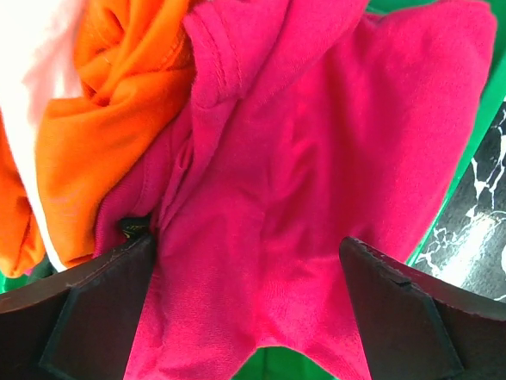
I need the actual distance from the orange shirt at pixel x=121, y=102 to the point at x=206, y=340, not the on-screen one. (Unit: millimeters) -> 106
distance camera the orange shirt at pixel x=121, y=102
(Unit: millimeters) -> 109
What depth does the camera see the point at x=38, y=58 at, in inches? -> 4.2
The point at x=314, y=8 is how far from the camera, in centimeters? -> 11.1
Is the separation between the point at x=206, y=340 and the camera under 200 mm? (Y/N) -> Y
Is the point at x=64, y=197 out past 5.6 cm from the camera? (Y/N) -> Y
